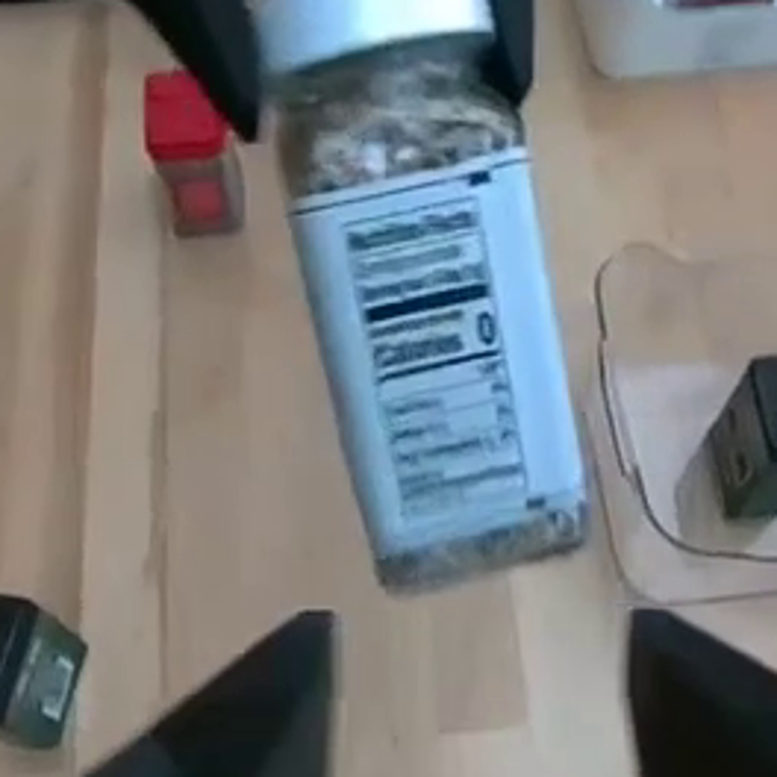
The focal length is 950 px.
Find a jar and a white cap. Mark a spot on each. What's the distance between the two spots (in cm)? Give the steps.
Jar: pixel (416, 222), depth ≈ 16.0 cm
White cap: pixel (389, 1), depth ≈ 15.2 cm
Gap in the image plane ≈ 3.4 cm
Depth gap = 16.0 - 15.2 = 0.8 cm
Total distance = √(gap in the image plane² + depth gap²) = √(3.4² + 0.8²) = 3.5 cm
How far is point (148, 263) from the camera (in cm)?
61.5
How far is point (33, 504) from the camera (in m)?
0.548
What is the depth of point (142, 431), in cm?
56.5
